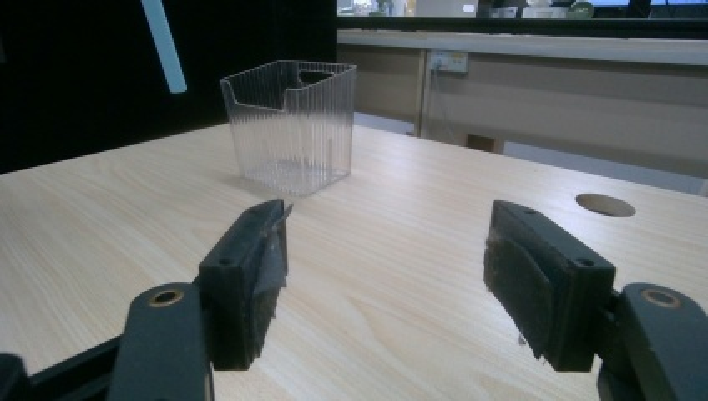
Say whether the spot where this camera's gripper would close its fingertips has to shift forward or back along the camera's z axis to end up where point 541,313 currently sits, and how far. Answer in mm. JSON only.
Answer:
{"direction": "back", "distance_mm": 38}

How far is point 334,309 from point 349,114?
21.7cm

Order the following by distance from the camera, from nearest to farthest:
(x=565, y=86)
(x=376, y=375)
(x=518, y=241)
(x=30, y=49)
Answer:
(x=518, y=241)
(x=376, y=375)
(x=30, y=49)
(x=565, y=86)

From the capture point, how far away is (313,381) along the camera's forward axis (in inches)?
7.03

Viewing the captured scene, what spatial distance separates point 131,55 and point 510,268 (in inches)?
34.39

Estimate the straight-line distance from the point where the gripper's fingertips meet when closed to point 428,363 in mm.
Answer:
113

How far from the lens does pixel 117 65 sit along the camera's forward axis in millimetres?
720

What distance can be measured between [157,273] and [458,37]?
1602mm

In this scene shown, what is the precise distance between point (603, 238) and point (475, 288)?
138 mm

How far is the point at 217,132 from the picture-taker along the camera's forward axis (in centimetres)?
56.8

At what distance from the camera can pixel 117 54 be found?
2.347ft

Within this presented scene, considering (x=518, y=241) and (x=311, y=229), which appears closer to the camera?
(x=518, y=241)

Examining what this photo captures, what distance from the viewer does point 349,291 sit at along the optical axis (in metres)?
0.238

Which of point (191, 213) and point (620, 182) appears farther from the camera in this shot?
point (620, 182)

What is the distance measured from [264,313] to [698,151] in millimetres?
1688

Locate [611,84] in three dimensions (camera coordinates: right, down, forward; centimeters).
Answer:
(93.8, -42.1, 130.7)

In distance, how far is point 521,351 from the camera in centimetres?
19.4

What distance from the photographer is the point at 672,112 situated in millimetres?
1239

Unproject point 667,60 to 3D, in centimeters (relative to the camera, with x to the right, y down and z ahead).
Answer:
(102.2, -45.4, 117.6)

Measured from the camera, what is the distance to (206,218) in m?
0.324

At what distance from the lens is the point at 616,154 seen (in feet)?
4.555

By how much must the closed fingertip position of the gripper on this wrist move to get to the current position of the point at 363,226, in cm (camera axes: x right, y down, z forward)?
(-0.1, 1.6, 20.1)

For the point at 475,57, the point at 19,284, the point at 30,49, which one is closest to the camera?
the point at 19,284

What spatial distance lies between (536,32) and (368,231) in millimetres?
920

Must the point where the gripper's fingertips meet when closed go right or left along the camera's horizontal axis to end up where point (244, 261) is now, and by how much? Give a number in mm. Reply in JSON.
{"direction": "left", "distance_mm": 30}

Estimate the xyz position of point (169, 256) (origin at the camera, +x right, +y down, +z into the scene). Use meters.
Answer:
(-0.139, 0.042, 0.272)
